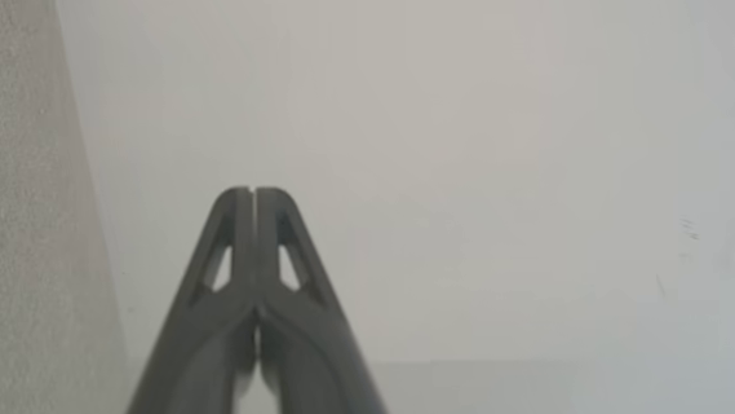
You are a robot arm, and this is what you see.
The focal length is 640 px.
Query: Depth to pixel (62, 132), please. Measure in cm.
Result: 35.8 centimeters
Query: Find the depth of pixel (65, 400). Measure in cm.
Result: 38.0 centimeters
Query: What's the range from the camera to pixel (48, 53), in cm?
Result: 33.5 centimeters
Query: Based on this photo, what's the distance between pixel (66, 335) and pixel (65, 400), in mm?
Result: 40 millimeters
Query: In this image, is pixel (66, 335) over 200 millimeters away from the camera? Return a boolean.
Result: true
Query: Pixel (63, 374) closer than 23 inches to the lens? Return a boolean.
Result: true
